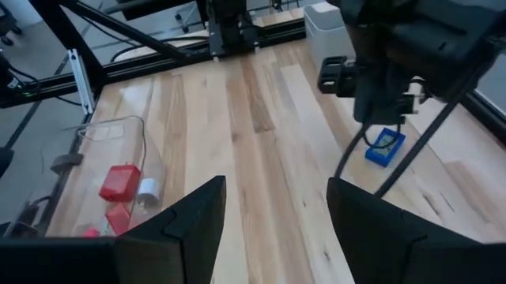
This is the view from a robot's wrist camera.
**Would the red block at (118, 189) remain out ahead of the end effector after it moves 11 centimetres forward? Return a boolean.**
true

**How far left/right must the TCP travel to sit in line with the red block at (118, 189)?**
Maybe 22.3 centimetres left.

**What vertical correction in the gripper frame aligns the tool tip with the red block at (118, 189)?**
You'd move 15.3 centimetres down.

